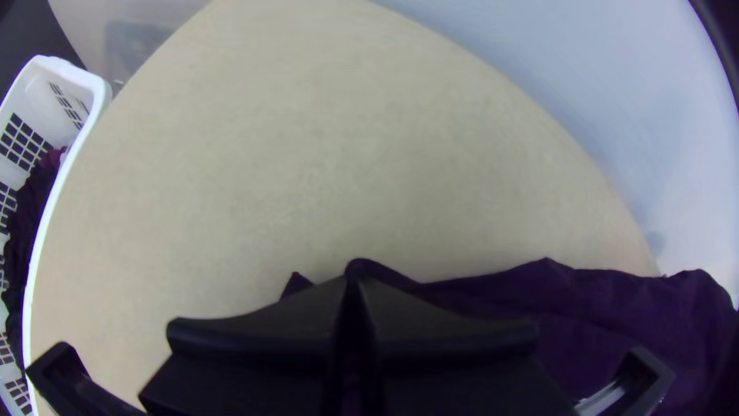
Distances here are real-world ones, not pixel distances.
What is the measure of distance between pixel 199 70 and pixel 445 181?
0.21 meters

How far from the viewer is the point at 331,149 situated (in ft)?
0.57

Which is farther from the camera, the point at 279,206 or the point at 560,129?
the point at 560,129

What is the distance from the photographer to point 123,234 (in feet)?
0.42

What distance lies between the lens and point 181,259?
0.445 ft

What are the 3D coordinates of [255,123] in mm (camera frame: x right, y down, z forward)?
(-65, -61, 166)

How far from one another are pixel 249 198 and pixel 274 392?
0.14 meters

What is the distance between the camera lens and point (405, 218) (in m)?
0.17

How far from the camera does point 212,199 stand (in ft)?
0.49

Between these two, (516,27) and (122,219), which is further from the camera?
(516,27)

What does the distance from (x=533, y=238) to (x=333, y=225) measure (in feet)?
0.58

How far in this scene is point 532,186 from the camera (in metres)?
0.21

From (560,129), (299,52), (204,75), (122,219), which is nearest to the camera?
(122,219)

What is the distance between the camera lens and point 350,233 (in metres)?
0.16

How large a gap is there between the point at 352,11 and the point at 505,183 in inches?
8.87

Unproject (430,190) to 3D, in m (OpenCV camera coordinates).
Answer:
(0.056, -0.016, 0.181)

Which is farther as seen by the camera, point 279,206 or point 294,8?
point 294,8

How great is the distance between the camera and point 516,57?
0.759ft

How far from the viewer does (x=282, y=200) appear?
15.8 cm

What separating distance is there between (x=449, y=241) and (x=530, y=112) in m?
0.20

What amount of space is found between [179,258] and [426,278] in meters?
0.16

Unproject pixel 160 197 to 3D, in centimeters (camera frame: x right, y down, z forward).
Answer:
(-12.3, -1.0, 14.0)

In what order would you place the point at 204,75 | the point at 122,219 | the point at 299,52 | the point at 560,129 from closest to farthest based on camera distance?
the point at 122,219 < the point at 204,75 < the point at 299,52 < the point at 560,129
